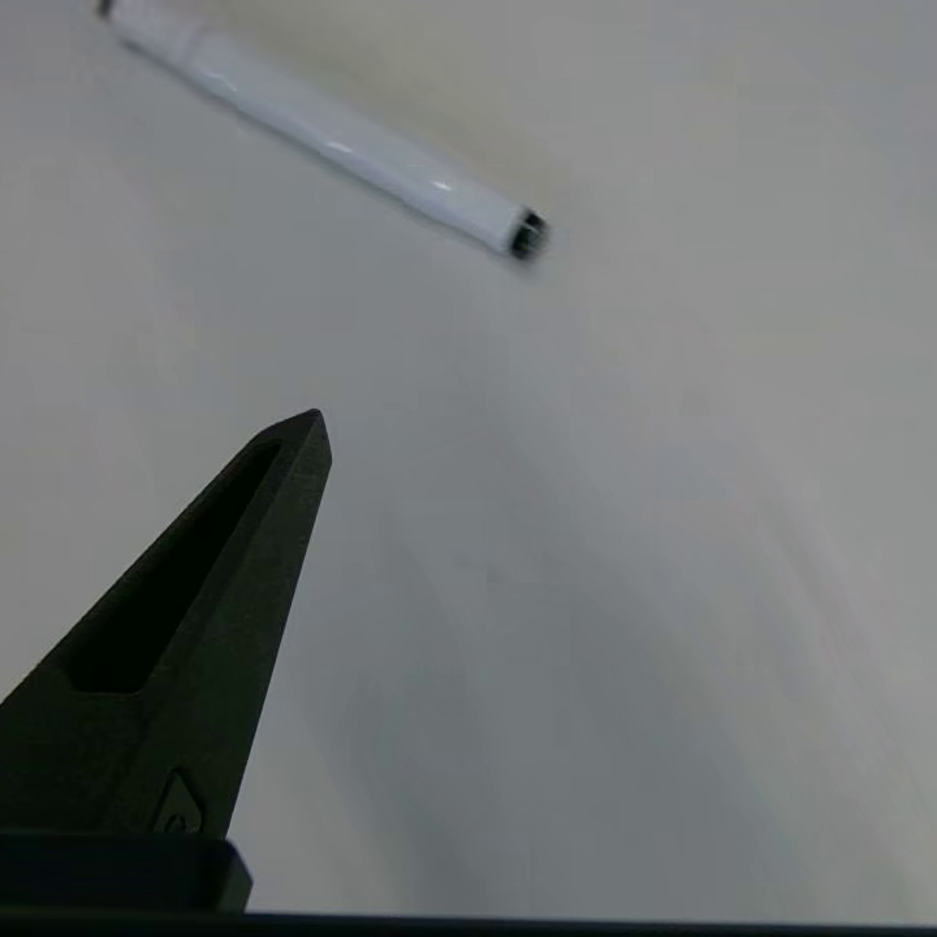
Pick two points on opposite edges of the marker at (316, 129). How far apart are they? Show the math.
Actual size ≈ 2.0 cm
Endpoints: (305, 150), (336, 96)
Apparent size = sqrt((336 - 305)^2 + (150 - 96)^2) = 62 px
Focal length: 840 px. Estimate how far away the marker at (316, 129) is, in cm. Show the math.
Distance = focal length * actual size / apparent size = 840 * 2.0 / 62 = 27.1 cm
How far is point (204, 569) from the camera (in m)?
0.10
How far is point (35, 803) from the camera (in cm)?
6.7
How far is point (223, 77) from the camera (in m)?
0.27
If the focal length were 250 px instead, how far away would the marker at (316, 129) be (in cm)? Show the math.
Distance = focal length * actual size / apparent size = 250 * 2.0 / 62 = 8.1 cm
